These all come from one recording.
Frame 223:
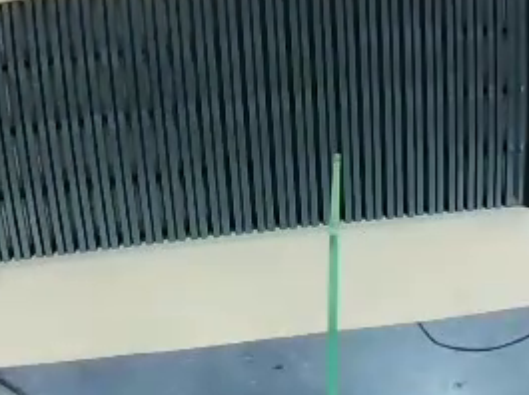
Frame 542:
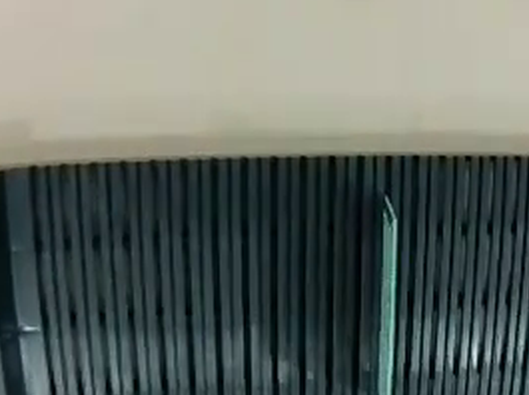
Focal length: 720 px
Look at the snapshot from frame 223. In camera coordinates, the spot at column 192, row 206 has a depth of 49.3 cm.
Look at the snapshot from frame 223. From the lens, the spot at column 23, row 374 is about 145.7 cm away.
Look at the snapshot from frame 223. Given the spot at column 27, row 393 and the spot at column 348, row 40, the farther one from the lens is the spot at column 27, row 393.
